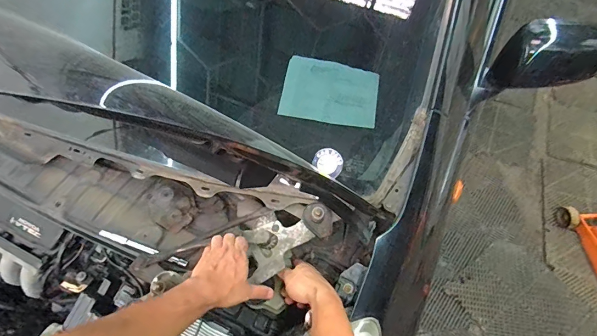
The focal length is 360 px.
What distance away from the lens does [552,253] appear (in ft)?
5.268

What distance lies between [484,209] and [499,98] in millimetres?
771

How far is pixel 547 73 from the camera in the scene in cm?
85.5

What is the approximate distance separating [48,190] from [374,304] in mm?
759

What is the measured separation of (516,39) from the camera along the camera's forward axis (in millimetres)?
846

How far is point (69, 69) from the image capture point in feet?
1.434

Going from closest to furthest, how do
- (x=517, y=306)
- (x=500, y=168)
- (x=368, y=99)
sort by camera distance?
(x=368, y=99)
(x=517, y=306)
(x=500, y=168)

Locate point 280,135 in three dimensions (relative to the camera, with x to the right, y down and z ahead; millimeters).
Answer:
(-73, -133, 1468)

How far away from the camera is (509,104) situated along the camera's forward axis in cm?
209.2

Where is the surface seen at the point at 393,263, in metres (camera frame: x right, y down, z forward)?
(0.179, 0.180, 0.676)

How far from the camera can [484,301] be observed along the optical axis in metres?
1.484

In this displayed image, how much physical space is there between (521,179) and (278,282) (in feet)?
5.240

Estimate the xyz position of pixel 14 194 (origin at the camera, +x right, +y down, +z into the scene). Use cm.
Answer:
(-66.8, 6.1, 84.7)

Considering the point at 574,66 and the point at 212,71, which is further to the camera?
the point at 212,71

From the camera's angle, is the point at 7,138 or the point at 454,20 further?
the point at 7,138

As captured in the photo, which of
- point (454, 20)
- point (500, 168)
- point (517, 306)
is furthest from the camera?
point (500, 168)

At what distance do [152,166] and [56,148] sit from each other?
262mm

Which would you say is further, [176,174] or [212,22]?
[212,22]

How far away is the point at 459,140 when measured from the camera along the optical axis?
35.58 inches

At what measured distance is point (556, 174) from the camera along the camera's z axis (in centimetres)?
181.5

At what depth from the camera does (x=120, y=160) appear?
2.634 ft

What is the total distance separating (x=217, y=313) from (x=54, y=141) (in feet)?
1.881

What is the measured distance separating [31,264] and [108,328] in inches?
25.22
